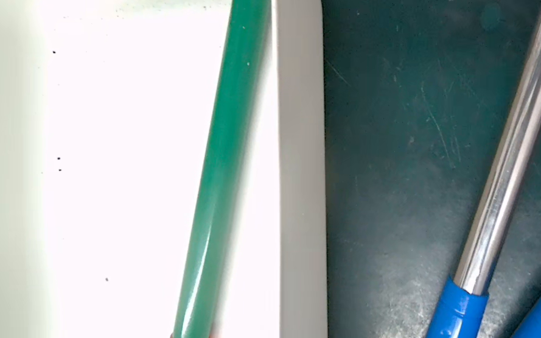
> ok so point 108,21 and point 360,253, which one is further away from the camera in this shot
point 108,21
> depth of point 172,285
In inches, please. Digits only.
12.9
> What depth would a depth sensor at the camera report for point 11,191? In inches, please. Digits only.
13.9
